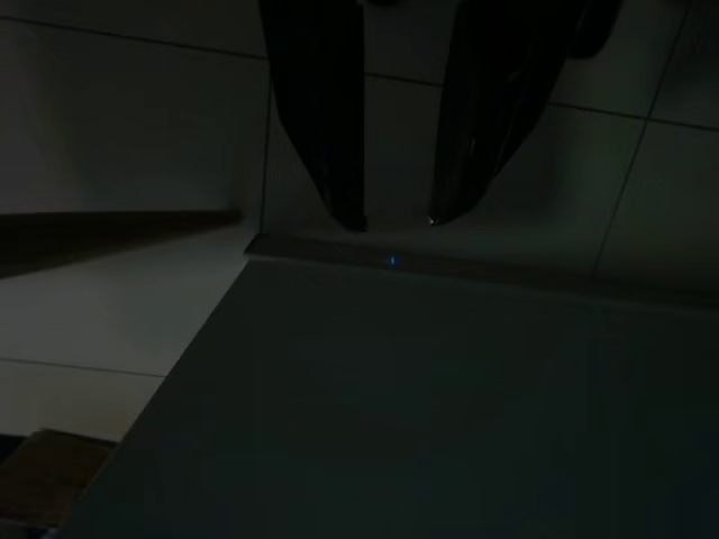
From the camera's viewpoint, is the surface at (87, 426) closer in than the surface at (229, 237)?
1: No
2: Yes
1
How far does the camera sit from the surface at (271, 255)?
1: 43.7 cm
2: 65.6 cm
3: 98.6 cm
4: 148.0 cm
2
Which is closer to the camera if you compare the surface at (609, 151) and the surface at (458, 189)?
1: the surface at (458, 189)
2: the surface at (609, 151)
1
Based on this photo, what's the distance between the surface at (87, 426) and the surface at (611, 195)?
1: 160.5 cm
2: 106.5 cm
2
